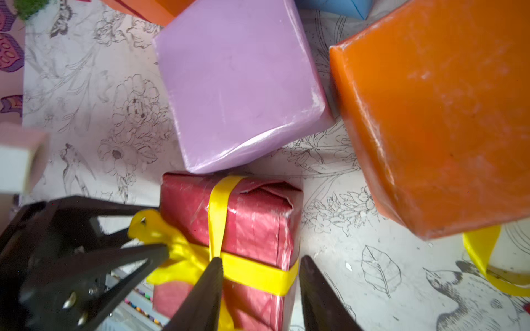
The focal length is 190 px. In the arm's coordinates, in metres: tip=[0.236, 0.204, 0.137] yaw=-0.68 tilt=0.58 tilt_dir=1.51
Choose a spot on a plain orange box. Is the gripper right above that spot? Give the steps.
Plain orange box: pixel (431, 74)
Going straight down, the gripper lands at: (284, 233)
Offset right in the image ≈ 0.086 m
Offset up in the image ≈ 0.098 m
Image right, in the arm's axes = (cos(yaw), sin(yaw)) = (cos(-0.68), sin(-0.68)) = (0.778, -0.629)
Image up, in the arm's axes = (-sin(yaw), cos(yaw)) = (0.629, 0.778)
Move = offset right × image right + offset up × image up = 0.086 × (0.778, -0.629) + 0.098 × (0.629, 0.778) = (0.129, 0.022) m
Goal = tip + move = (0.236, 0.204) + (0.129, 0.022) = (0.365, 0.226) m
Length of the move = √(0.129² + 0.022²) = 0.131 m
Lined up (within 0.02 m)? 0.131 ≥ 0.02, so no
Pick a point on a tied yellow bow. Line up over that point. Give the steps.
Tied yellow bow: pixel (190, 256)
Going straight down, the gripper lands at: (284, 233)
Offset right in the image ≈ -0.084 m
Offset up in the image ≈ -0.029 m
Image right, in the arm's axes = (cos(yaw), sin(yaw)) = (cos(-0.68), sin(-0.68)) = (0.778, -0.629)
Image up, in the arm's axes = (-sin(yaw), cos(yaw)) = (0.629, 0.778)
Move = offset right × image right + offset up × image up = -0.084 × (0.778, -0.629) + (-0.029) × (0.629, 0.778) = (-0.084, 0.030) m
Goal = tip + move = (0.236, 0.204) + (-0.084, 0.030) = (0.152, 0.234) m
Length of the move = √((-0.084)² + 0.030²) = 0.089 m
Lined up before moving (within 0.02 m)? 0.089 ≥ 0.02, so no
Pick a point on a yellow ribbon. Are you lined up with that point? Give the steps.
Yellow ribbon: pixel (481, 239)
Going straight down, the gripper lands at: (284, 233)
Offset right in the image ≈ 0.149 m
Offset up in the image ≈ -0.009 m
Image right, in the arm's axes = (cos(yaw), sin(yaw)) = (cos(-0.68), sin(-0.68)) = (0.778, -0.629)
Image up, in the arm's axes = (-sin(yaw), cos(yaw)) = (0.629, 0.778)
Move = offset right × image right + offset up × image up = 0.149 × (0.778, -0.629) + (-0.009) × (0.629, 0.778) = (0.110, -0.101) m
Goal = tip + move = (0.236, 0.204) + (0.110, -0.101) = (0.346, 0.103) m
Length of the move = √(0.110² + (-0.101)²) = 0.149 m
Lined up (within 0.02 m)? 0.149 ≥ 0.02, so no
